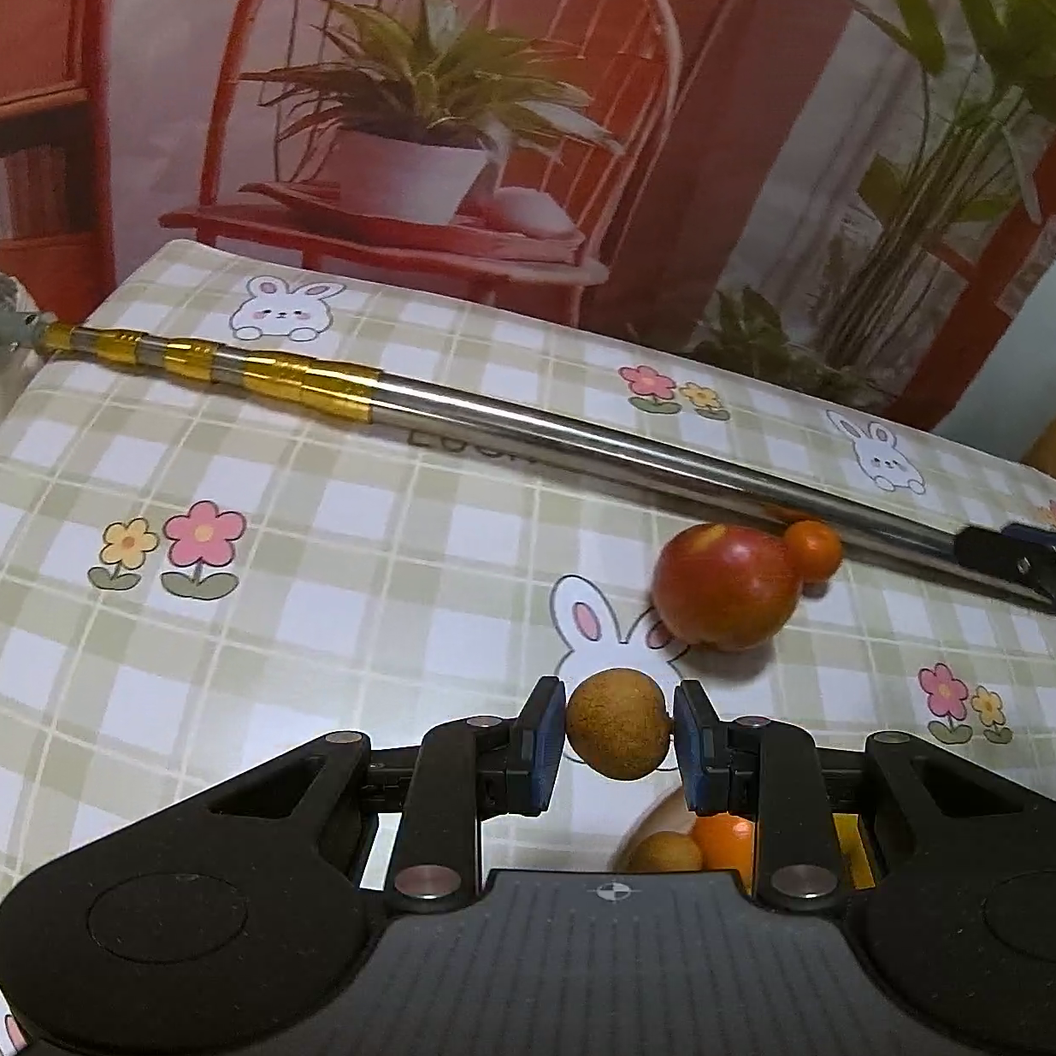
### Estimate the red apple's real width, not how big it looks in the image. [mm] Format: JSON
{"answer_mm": 67}

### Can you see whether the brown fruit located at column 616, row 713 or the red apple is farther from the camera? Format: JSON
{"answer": "red apple"}

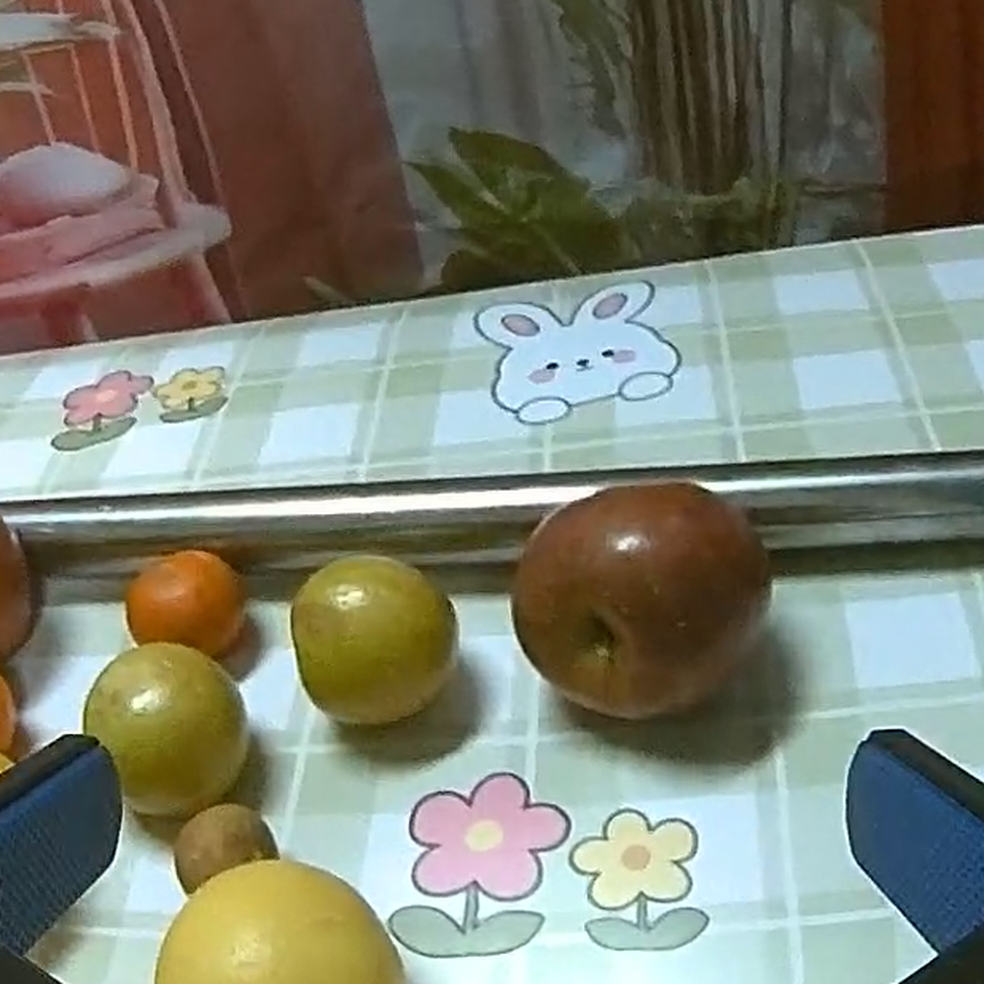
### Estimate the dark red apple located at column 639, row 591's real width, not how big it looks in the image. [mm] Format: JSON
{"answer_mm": 65}

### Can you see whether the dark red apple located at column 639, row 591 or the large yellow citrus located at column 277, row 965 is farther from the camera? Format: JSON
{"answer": "dark red apple"}

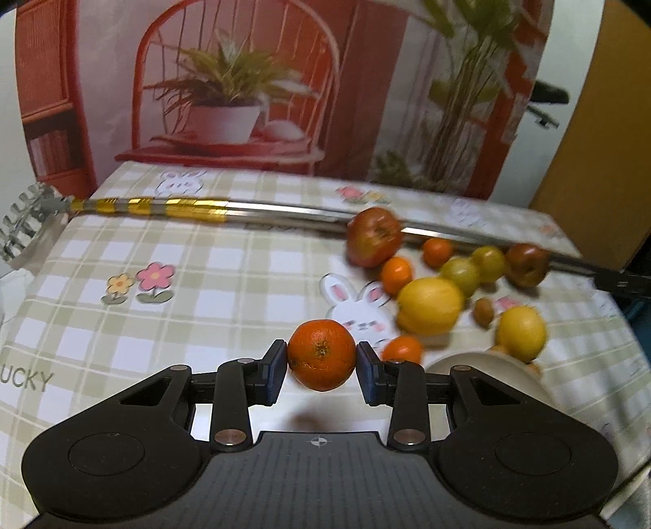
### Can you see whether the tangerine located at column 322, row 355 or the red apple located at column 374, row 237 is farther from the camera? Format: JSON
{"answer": "red apple"}

